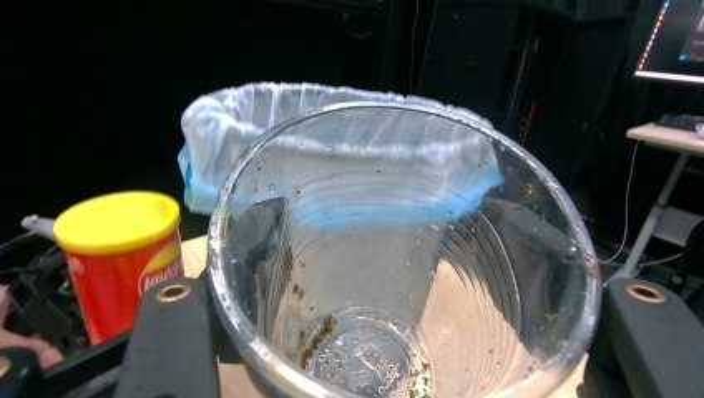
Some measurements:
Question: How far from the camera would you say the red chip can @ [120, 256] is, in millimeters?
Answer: 213 millimeters

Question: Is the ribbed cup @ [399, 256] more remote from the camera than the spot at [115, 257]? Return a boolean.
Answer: false

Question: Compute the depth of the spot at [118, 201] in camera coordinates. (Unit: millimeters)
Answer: 251 millimeters

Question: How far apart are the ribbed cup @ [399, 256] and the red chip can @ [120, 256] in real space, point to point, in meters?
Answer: 0.172 meters

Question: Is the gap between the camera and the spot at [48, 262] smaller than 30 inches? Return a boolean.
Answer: true

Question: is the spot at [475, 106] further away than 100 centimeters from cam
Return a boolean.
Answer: true

